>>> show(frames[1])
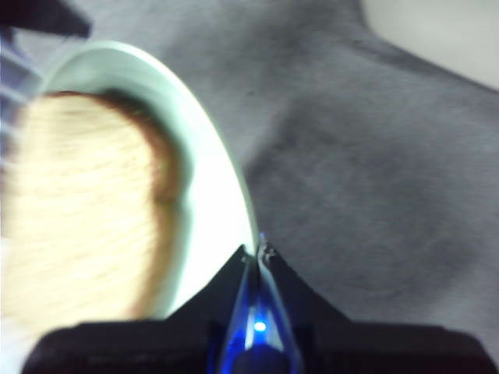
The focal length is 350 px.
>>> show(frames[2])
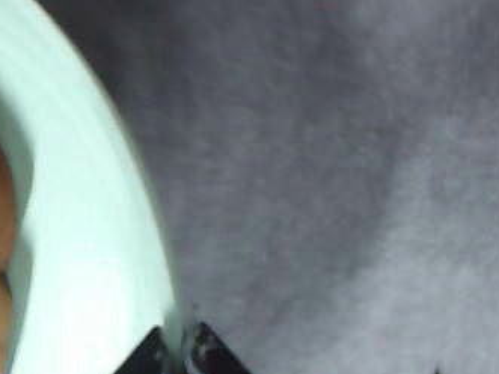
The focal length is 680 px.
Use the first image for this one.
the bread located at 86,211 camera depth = 17.8 cm
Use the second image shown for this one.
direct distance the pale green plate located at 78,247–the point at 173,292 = 4.1 cm
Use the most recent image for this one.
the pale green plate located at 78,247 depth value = 16.0 cm
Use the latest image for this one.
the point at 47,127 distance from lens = 15.8 cm
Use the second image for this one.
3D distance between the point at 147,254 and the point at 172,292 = 2.0 cm
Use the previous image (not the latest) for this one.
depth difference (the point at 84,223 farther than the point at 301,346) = 11.1 cm
